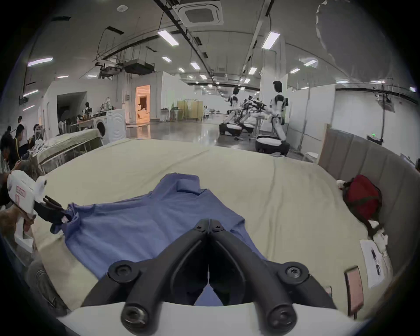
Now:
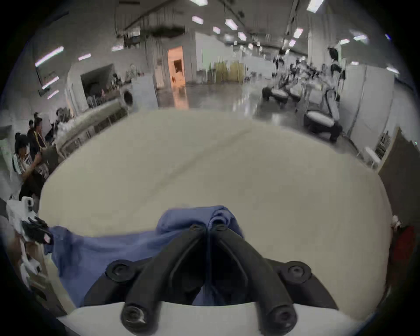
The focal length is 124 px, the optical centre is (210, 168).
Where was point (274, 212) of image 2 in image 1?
[224, 182]
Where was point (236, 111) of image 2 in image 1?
[197, 145]
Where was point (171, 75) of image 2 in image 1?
[137, 111]
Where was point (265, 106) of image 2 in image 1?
[222, 139]
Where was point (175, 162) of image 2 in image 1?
[162, 167]
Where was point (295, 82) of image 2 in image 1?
[248, 115]
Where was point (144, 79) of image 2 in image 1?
[117, 113]
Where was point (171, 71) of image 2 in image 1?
[137, 108]
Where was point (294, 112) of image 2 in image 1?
[248, 142]
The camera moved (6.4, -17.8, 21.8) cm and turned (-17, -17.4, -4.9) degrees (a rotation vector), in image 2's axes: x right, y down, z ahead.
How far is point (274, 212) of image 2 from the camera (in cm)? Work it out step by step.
Match in image 1: (224, 182)
Lens distortion: too large to triangulate
Depth by eye ≈ 25.1 cm
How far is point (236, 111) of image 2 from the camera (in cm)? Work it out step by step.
Match in image 1: (197, 145)
Lens distortion: too large to triangulate
Depth by eye ≈ 226.4 cm
